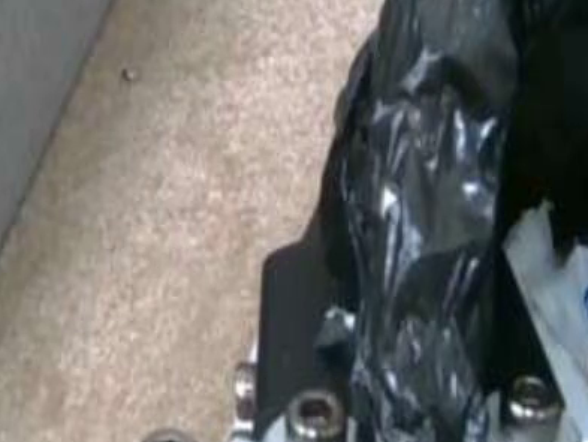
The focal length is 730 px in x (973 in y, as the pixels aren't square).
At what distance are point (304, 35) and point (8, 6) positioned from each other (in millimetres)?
208

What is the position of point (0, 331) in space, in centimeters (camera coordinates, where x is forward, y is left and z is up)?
(44.3, 18.0, -5.1)

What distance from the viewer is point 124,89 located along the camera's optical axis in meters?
0.53

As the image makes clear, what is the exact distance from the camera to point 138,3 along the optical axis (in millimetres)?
572

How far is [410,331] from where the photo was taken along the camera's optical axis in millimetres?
97

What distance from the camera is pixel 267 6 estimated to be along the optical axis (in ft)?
1.83

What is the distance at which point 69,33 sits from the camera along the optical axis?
0.51 metres

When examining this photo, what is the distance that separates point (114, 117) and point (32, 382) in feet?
0.52

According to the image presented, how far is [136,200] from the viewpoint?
48.1 centimetres

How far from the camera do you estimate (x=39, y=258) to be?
46.6 cm

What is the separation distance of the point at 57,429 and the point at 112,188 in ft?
0.43

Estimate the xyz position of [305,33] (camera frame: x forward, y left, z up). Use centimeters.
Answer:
(54.0, -0.9, 10.2)

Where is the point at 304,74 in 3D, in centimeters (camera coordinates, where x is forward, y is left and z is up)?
(52.0, -0.7, 7.7)

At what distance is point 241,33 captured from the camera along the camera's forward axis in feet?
1.79

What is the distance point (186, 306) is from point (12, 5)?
170 millimetres

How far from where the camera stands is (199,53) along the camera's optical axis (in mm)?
540
